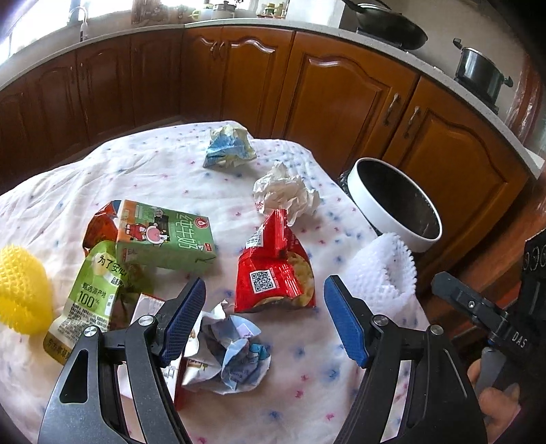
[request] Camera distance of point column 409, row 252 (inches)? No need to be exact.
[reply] 7 in or so.
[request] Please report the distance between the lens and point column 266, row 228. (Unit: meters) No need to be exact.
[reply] The camera is 0.17 m from point column 266, row 228.
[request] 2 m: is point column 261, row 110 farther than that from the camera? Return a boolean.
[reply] False
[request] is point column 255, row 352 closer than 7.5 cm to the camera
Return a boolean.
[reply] False
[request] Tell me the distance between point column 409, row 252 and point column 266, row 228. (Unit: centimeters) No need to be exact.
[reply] About 14 cm, straight-line.
